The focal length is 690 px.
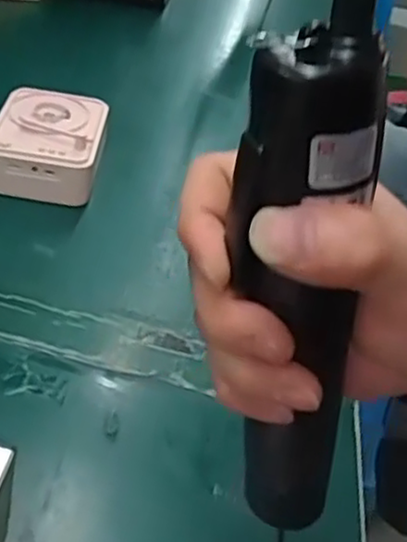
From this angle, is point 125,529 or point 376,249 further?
point 125,529

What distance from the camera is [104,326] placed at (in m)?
0.490

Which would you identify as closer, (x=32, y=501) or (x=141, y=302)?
(x=32, y=501)

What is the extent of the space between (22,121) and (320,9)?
80.4 centimetres

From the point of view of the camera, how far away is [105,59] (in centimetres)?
95.5

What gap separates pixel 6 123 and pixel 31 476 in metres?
0.314

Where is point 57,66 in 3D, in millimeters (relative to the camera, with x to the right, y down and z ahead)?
(-213, -300, 964)

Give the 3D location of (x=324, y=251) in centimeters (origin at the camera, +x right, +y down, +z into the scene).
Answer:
(3.2, -0.6, 19.3)

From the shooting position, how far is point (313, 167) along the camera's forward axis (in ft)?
0.637

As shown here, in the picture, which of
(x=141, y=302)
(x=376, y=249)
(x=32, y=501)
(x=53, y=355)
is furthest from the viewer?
(x=141, y=302)

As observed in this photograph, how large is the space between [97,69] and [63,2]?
0.405 feet

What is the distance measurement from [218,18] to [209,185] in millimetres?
976

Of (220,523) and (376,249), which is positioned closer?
(376,249)

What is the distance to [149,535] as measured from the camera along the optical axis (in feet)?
1.277

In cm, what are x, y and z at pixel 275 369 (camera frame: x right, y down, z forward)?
(2.3, 3.1, 23.6)

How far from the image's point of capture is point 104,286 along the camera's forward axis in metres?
0.516

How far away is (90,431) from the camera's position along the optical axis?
1.395 feet

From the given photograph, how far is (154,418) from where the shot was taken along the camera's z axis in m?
0.441

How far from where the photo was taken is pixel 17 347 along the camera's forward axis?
0.459 m

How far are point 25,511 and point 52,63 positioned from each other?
29.00 inches

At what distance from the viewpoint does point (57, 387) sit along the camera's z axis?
44.4 cm

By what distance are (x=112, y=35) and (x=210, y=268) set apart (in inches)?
31.82

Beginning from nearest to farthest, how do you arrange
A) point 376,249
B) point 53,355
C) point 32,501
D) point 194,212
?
point 376,249
point 194,212
point 32,501
point 53,355
